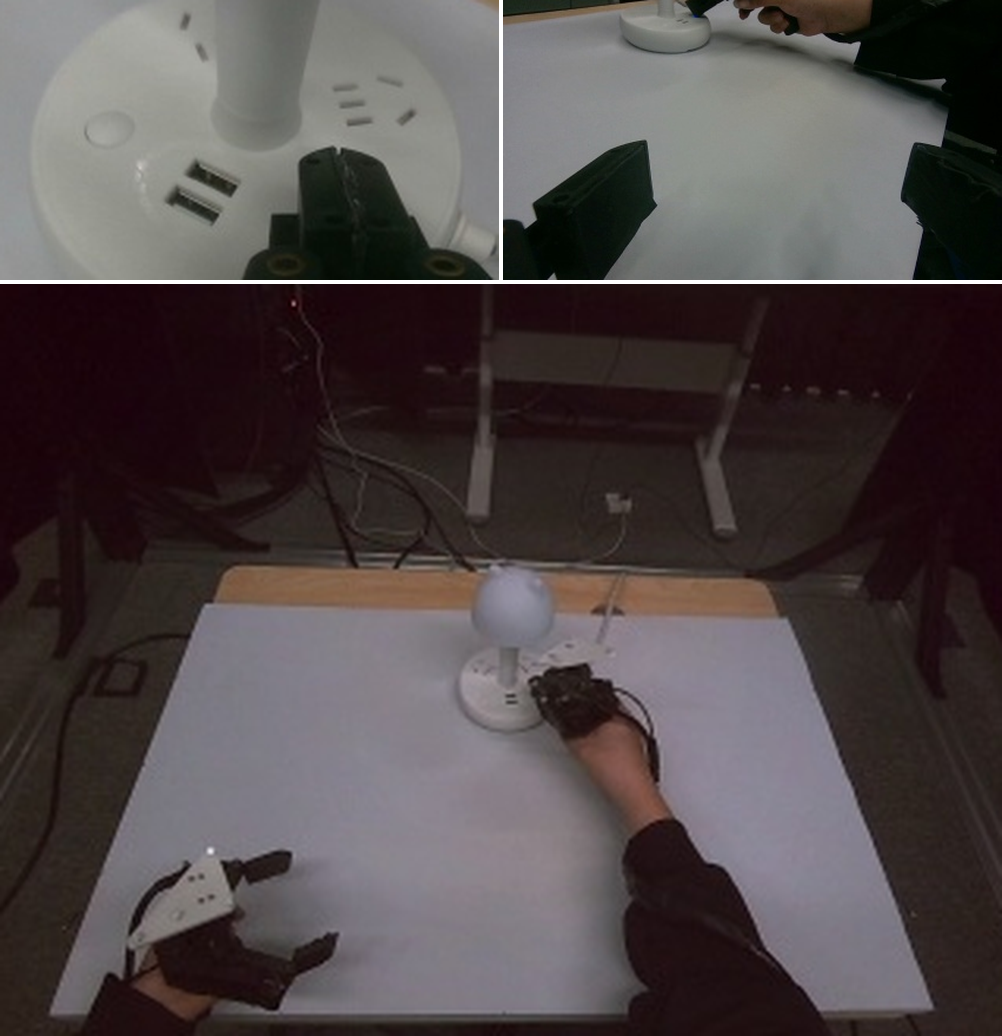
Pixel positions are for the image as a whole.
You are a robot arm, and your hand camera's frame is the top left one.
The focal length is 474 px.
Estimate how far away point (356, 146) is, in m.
0.125
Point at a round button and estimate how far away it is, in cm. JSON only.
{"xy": [107, 129], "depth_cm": 12.0}
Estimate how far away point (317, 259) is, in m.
0.073
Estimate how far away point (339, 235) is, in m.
0.077
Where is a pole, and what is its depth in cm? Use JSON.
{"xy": [269, 26], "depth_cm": 7.7}
